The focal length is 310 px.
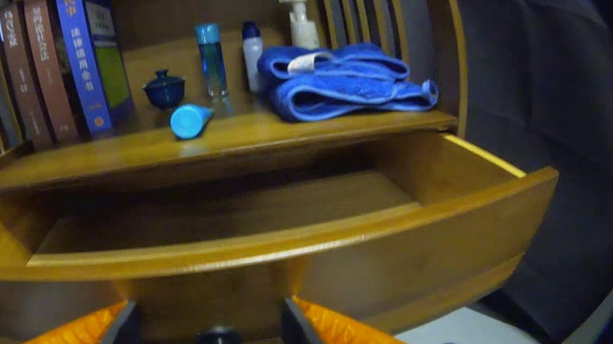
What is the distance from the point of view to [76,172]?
0.215m

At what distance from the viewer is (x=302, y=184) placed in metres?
0.427

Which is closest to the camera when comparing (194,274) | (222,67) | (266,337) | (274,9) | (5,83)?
(194,274)

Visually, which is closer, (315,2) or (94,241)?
(94,241)

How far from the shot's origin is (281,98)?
29.5 centimetres

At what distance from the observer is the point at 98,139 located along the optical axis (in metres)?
0.315

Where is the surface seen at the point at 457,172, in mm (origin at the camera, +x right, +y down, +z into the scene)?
(160, -2, 293)

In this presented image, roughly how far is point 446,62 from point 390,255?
257 millimetres

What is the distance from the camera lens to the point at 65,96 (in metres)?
0.318

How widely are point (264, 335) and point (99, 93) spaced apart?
0.402 metres

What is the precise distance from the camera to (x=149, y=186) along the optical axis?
40.6 centimetres

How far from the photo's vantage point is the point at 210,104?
0.438 metres

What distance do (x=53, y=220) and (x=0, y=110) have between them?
7.92 inches

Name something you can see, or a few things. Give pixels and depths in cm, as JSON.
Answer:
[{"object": "dark cap", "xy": [251, 31], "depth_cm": 44.2}]

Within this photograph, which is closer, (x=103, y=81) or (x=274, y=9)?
(x=103, y=81)

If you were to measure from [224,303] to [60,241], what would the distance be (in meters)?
0.307

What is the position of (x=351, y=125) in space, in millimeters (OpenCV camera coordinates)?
(45, -51, 292)

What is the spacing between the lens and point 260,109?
37.9 centimetres
